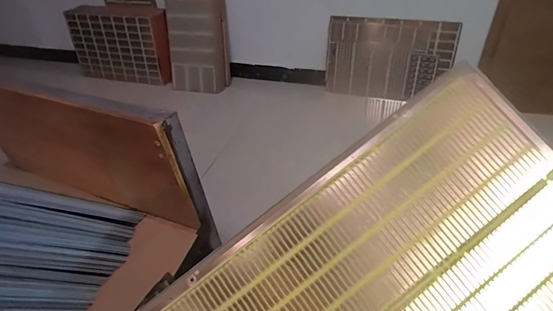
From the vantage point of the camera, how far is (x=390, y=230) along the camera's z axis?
0.913 ft

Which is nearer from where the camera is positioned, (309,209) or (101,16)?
(309,209)

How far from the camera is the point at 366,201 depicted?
0.933ft

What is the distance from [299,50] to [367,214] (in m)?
1.691

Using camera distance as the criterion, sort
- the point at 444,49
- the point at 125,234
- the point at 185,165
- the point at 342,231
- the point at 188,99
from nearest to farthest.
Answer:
1. the point at 342,231
2. the point at 185,165
3. the point at 125,234
4. the point at 444,49
5. the point at 188,99

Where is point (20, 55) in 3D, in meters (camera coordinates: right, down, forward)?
(-1.626, -0.636, 2.241)

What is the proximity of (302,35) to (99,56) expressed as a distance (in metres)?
1.116

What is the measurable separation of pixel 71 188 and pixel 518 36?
1744 mm

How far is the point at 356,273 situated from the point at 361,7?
1.770m

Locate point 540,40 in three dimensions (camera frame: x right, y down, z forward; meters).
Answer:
(1.137, -0.491, 1.382)

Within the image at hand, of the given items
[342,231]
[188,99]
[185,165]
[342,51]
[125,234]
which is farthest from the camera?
[188,99]

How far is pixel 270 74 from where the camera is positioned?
75.53 inches

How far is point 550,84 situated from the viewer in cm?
144.8

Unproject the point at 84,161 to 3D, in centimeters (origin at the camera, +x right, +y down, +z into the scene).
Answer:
(-43.7, 1.3, 79.0)

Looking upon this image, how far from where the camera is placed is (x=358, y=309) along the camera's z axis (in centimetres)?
26.9

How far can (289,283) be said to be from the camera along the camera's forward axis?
28.1 centimetres

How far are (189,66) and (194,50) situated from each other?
3.61 inches

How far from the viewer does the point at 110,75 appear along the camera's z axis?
1.978 metres

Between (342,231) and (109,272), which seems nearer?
(342,231)

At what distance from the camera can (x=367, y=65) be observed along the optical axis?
171.9 centimetres

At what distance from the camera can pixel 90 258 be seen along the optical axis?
0.627 metres

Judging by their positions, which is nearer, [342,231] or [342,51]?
[342,231]

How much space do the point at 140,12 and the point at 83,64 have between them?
450mm
